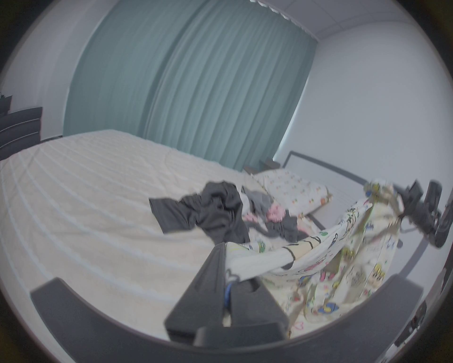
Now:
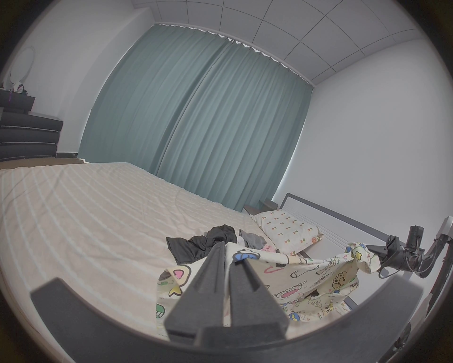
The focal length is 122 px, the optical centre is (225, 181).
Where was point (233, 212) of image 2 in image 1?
[233, 171]
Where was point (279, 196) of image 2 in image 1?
[281, 155]
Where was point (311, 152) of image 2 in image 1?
[317, 108]
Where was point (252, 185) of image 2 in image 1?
[251, 144]
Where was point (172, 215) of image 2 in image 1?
[159, 174]
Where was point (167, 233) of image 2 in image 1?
[152, 193]
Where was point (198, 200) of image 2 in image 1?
[192, 160]
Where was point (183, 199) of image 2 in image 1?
[175, 159]
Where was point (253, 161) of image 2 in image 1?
[252, 116]
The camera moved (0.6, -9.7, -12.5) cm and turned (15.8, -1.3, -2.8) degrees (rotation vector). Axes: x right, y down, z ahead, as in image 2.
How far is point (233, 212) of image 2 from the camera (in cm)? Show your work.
Match in image 1: (233, 171)
Lens distortion: small
With the camera's turn undone = (233, 171) rotated by (-15.8, 1.3, 2.8) degrees = (236, 205)
Shift in y = 205 - 212 = -7 px, too small to triangulate
Depth: about 130.5 cm
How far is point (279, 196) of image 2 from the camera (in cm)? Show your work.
Match in image 1: (281, 155)
Lens distortion: small
With the camera's turn undone = (281, 155) rotated by (-15.8, 1.3, 2.8) degrees = (284, 192)
Shift in x = 284 - 279 = 5 px, too small to triangulate
Depth: about 163.9 cm
